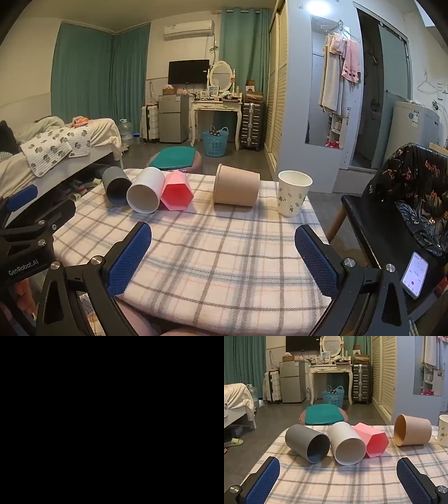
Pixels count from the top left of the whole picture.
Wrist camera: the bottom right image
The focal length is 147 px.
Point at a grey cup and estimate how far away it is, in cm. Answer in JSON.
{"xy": [307, 443], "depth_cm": 29.8}
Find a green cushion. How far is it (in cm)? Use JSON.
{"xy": [323, 414], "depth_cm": 75.3}
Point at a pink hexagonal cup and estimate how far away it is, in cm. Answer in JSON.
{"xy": [371, 443], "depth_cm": 32.4}
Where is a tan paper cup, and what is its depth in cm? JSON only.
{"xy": [412, 430], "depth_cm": 33.6}
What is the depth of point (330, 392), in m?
2.172
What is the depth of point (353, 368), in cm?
240.0
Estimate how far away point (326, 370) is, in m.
2.434
